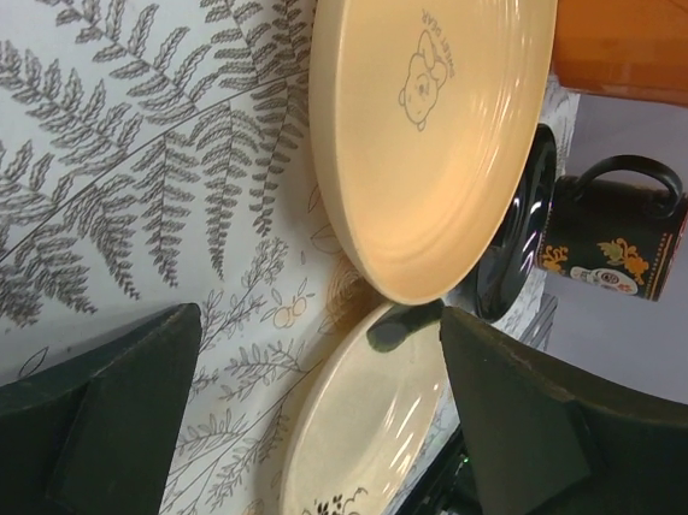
(1) Compare the depth of the small bear drawing at (422, 92) and the spot at (48, 342). Which is farther?
Solution: small bear drawing at (422, 92)
(2) What depth would a depth sensor at the camera report for the spot at (170, 219) (centimeters)? Digits only.
Solution: 13.4
(3) Give the 3D distance separating the small bear drawing at (422, 92) and the spot at (170, 219). In centimeters, please. Digits only.
Solution: 13.6
